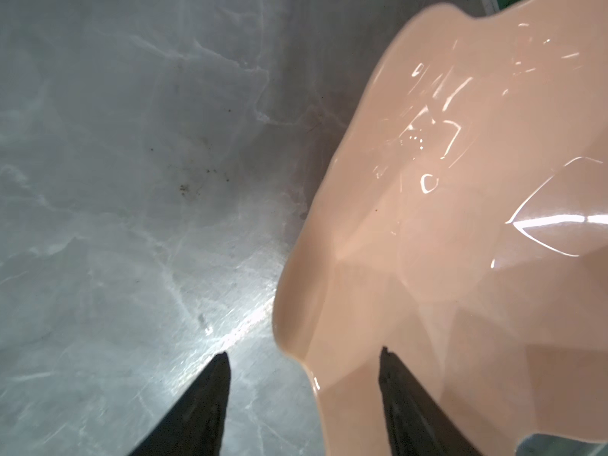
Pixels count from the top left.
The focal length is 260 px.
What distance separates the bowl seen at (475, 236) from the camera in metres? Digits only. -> 0.176
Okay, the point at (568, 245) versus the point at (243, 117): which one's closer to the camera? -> point at (243, 117)
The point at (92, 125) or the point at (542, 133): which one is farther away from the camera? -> point at (542, 133)
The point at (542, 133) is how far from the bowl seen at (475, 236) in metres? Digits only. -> 0.068
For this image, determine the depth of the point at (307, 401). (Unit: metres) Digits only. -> 0.190
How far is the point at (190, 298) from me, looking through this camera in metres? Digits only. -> 0.152
